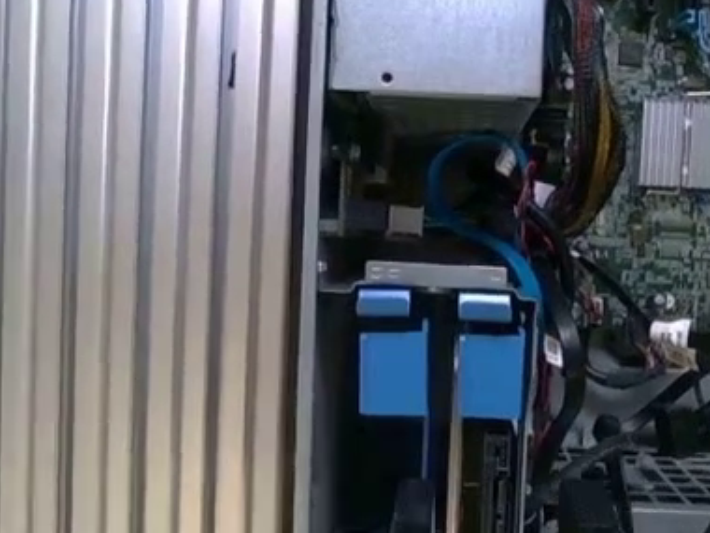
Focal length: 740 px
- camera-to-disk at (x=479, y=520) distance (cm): 23.4
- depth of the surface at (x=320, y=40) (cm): 21.6
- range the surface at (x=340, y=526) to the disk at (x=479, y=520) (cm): 9.1
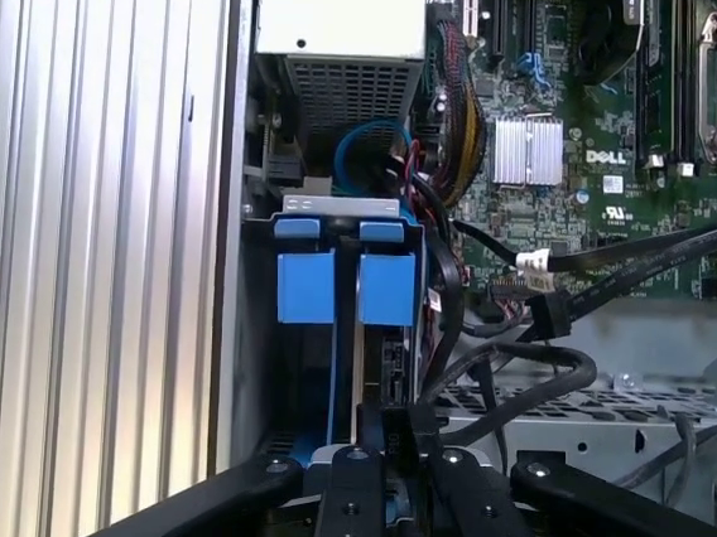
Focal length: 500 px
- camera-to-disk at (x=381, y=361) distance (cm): 19.1
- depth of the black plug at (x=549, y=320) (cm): 15.1
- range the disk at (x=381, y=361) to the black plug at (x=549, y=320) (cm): 6.7
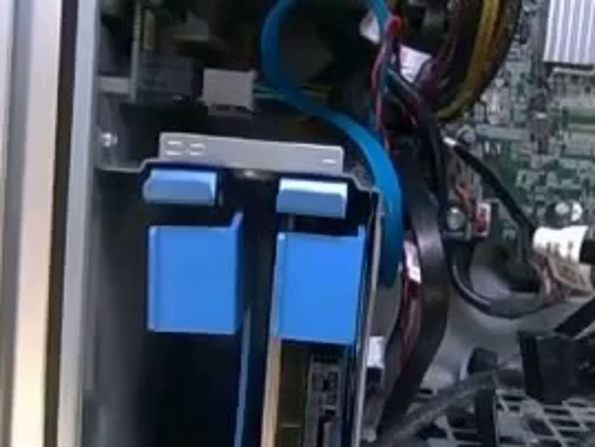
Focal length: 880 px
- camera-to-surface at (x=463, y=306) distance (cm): 35.2
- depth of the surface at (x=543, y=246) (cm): 33.4
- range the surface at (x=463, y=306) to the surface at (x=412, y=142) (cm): 9.8
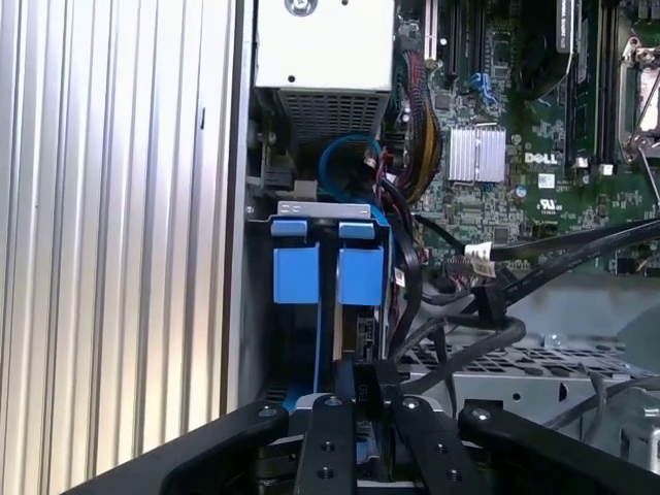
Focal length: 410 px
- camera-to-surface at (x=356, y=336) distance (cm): 19.7
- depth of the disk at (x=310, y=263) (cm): 19.2
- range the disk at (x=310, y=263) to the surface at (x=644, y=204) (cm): 29.7
